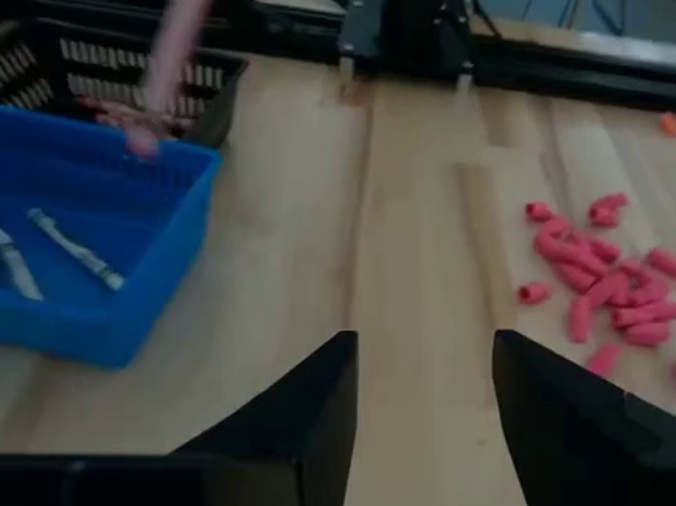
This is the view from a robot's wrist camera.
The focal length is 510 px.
Seen from the camera, which is farther off, the point at (327, 401) or the point at (47, 323)? Answer in a sentence.
The point at (47, 323) is the farther one.
camera to the point at (320, 126) distance pls
Give it in m. Answer in a sentence.
It's roughly 0.400 metres from the lens.
Tell me the distance from the viewpoint to the point at (107, 80). Give it in m. Tell me briefly.
Close to 0.378 metres.
What depth does the camera see the point at (612, 155) at in m? Tell me briefly.
0.405 metres, roughly.
Can you tell how far the point at (519, 310) is from the camera in m? Tell me briefly.
0.280 metres from the camera.
how far away is the point at (2, 353) from the camera in this shot
Give it in m. Tell me briefly.
Roughly 0.242 metres.
